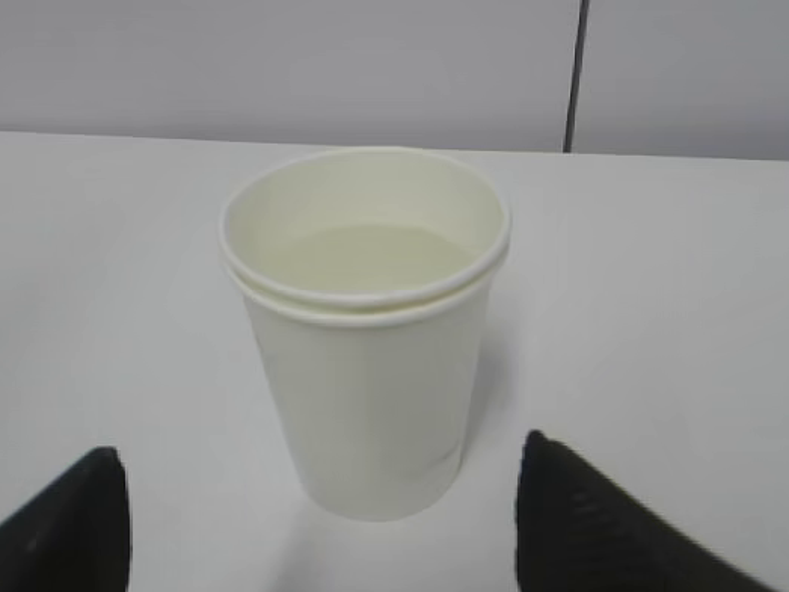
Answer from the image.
### Not the length, the width: how wide is the cup? Use millimeters. Number only.
60

### In this picture, how far from the camera is the cup? Use millimeters. Number only.
163

### How long do you think the cup is? Use millimeters. Number only.
103

